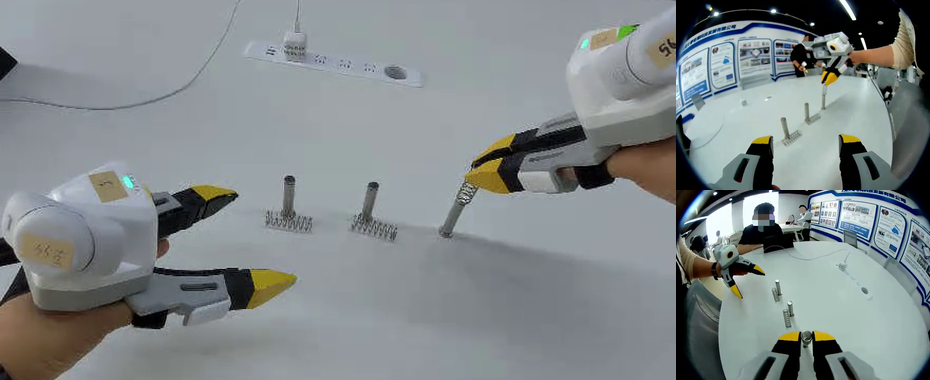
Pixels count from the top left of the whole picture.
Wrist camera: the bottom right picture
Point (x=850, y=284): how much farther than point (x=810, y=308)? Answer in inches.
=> Roughly 3.6 inches.
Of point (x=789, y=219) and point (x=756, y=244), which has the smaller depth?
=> Point (x=756, y=244).
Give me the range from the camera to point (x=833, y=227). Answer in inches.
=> Roughly 93.5 inches.
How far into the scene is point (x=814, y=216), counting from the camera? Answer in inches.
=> Roughly 118.8 inches.
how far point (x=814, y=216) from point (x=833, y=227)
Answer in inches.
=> Roughly 55.1 inches.
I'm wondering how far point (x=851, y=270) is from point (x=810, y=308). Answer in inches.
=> Roughly 13.5 inches.
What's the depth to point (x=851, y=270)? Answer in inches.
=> Roughly 17.3 inches.
